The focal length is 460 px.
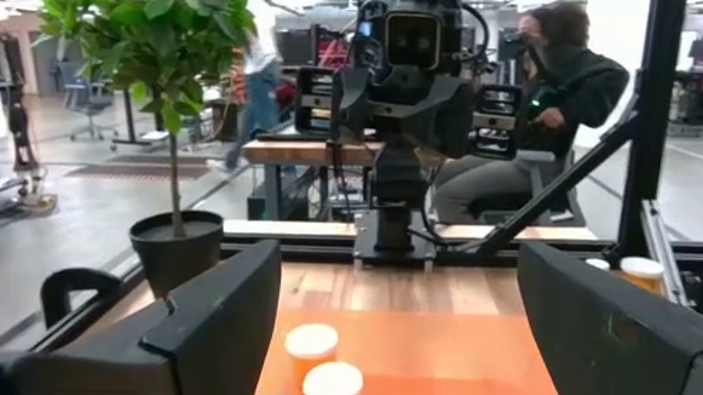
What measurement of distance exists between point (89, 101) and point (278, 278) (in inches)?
254.80

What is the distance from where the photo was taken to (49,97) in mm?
5639

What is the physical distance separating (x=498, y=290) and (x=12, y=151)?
5.093m

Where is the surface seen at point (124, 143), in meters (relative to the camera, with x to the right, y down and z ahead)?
(-2.819, -0.676, 5.801)

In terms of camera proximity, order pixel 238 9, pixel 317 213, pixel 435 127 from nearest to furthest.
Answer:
pixel 435 127
pixel 238 9
pixel 317 213

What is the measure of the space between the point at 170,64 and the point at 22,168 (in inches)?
180.15

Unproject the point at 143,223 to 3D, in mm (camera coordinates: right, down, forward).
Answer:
(-288, 35, 649)

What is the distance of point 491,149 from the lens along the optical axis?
14.91 inches

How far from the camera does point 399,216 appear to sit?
0.727 metres

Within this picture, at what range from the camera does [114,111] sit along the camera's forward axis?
19.872ft

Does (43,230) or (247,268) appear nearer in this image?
(247,268)

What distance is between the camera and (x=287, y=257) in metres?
0.765

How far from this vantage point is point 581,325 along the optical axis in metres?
0.080

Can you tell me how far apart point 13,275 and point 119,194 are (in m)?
1.687

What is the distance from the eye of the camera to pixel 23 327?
2227mm

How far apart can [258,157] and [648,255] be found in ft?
4.773

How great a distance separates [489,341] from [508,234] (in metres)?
0.277

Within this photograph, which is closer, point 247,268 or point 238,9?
point 247,268

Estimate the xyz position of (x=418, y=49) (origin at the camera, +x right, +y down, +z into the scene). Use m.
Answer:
(0.055, -0.122, 0.374)

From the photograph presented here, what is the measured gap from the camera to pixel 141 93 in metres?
0.588

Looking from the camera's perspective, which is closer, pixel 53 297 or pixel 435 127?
pixel 435 127

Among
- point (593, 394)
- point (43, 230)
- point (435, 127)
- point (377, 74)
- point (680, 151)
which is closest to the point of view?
point (593, 394)

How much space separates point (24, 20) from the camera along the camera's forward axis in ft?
15.491
